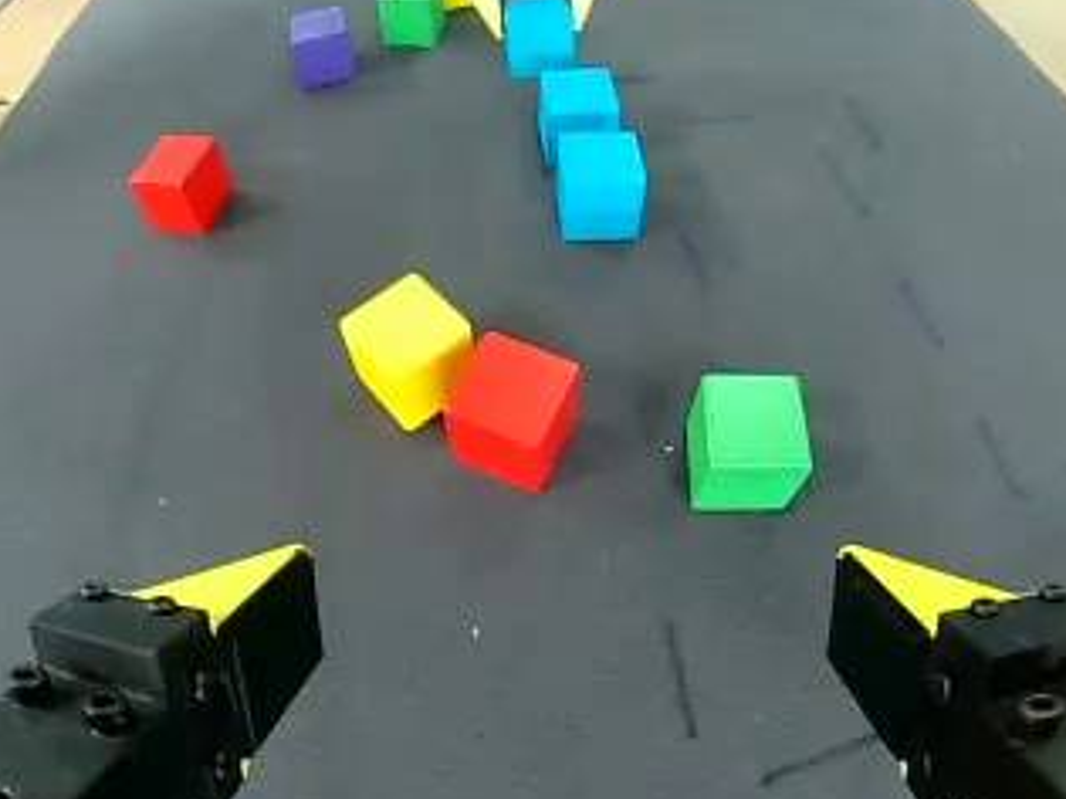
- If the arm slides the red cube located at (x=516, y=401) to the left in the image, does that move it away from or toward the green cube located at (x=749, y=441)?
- away from
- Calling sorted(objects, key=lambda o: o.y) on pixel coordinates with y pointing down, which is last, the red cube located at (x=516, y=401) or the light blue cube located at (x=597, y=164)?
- the red cube
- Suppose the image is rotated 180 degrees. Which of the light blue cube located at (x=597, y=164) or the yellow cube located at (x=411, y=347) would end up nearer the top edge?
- the yellow cube
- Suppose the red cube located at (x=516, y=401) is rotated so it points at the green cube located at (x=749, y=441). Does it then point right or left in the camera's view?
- right
